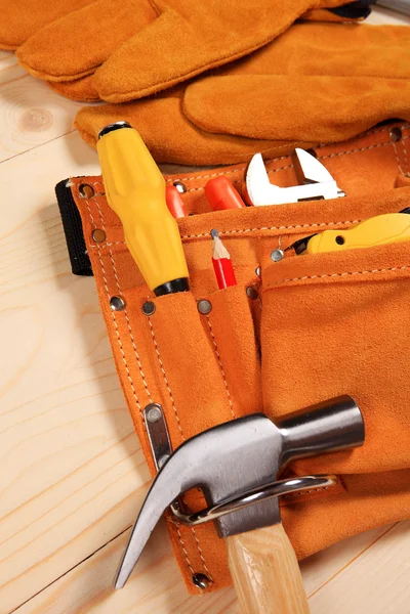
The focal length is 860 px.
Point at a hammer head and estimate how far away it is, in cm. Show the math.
Pixel: (243, 466)
Opposite edges: (118, 574), (356, 406)
Size in the image = sqrt((356 - 118)**2 + (574 - 406)**2) = 291 px
Real size ~ 14.9 cm
Distance from the camera = focal length * real size / size in the image = 860 * 14.9 / 291 = 44.0 cm
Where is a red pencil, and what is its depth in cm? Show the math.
Pixel: (221, 263)
Opposite edges: (214, 229), (228, 287)
Size in the image = sqrt((228 - 214)**2 + (287 - 229)**2) = 60 px
Real size ~ 3.4 cm
Distance from the camera = focal length * real size / size in the image = 860 * 3.4 / 60 = 48.7 cm
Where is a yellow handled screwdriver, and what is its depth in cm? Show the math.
Pixel: (141, 208)
Opposite edges: (111, 124), (172, 292)
Size in the image = sqrt((172 - 111)**2 + (292 - 124)**2) = 179 px
Real size ~ 10.2 cm
Distance from the camera = focal length * real size / size in the image = 860 * 10.2 / 179 = 49.0 cm
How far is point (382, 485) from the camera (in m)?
0.480
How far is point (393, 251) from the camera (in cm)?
46.2
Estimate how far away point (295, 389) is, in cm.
46.9
